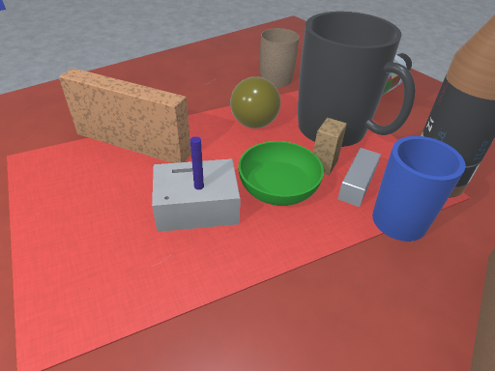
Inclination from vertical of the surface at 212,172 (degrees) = 90
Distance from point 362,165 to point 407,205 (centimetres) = 7.9
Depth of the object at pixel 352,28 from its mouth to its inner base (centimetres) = 11.6
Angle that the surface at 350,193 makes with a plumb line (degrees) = 0
